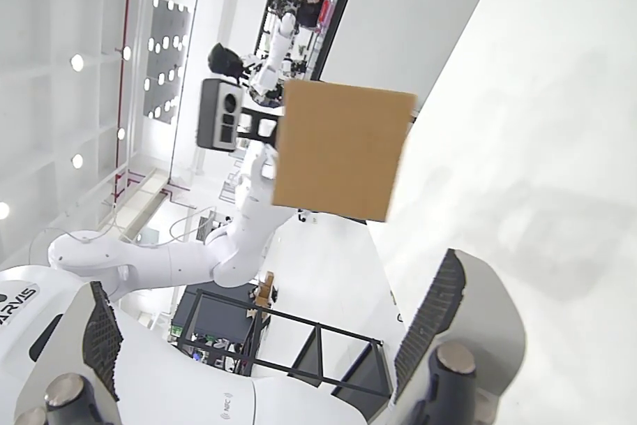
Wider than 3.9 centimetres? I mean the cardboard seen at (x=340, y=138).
yep
